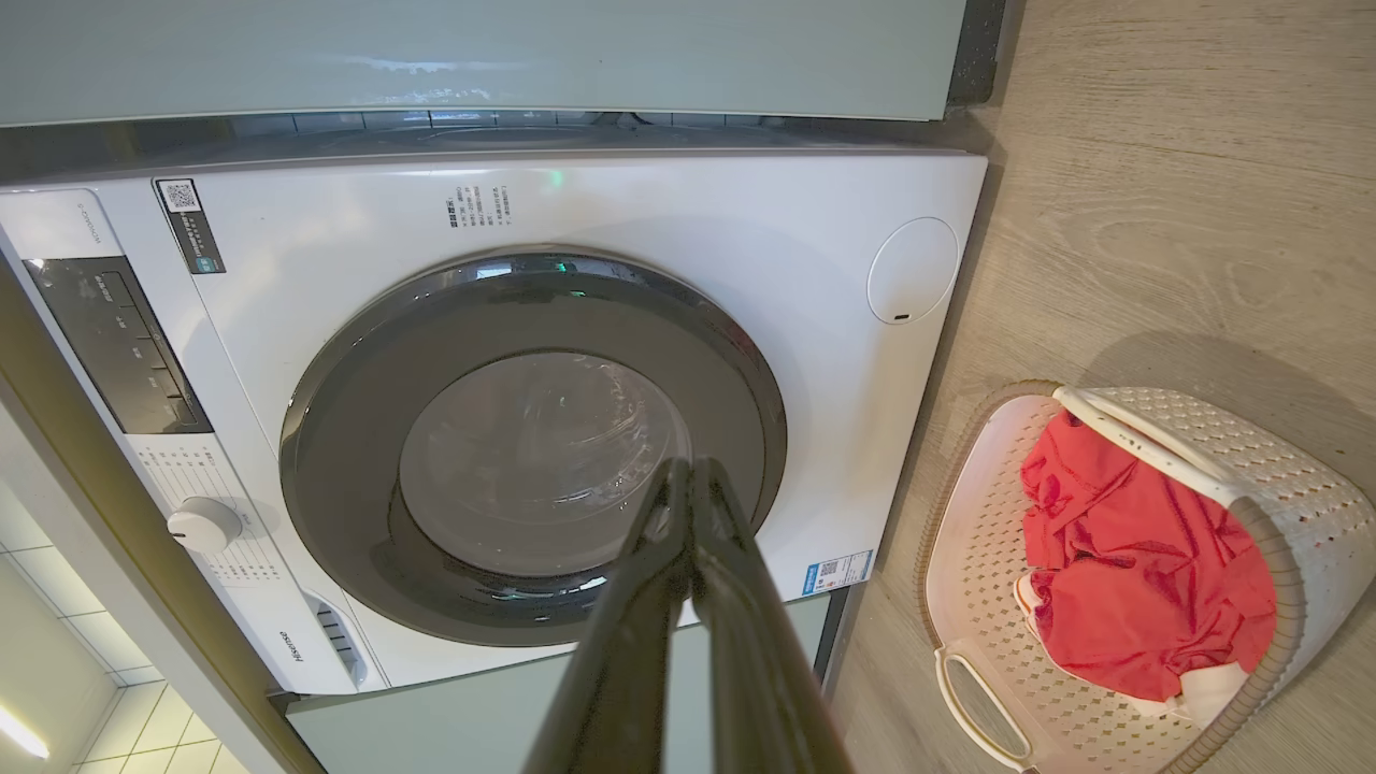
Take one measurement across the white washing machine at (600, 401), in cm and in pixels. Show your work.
Actual size ≈ 80.5 cm
Endpoints: (109, 426), (924, 386)
Size in pixels = √((924 - 109)² + (426 - 386)²) = 816 px
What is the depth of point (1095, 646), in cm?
40.7
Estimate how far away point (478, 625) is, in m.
0.583
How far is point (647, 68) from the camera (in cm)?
41.7
